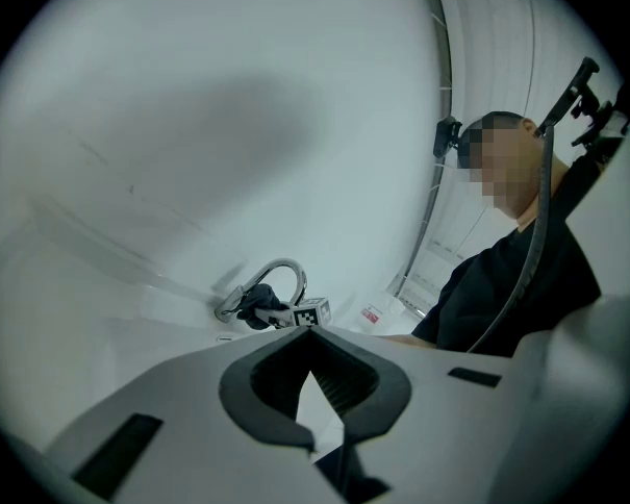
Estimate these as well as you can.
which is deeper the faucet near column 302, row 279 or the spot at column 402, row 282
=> the spot at column 402, row 282
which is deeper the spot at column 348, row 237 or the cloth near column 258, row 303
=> the spot at column 348, row 237
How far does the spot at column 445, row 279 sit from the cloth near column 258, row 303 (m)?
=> 4.230 m
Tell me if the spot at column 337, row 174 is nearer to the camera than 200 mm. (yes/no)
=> no
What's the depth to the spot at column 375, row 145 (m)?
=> 0.560 m
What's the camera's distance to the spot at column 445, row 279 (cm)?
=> 309.6 cm
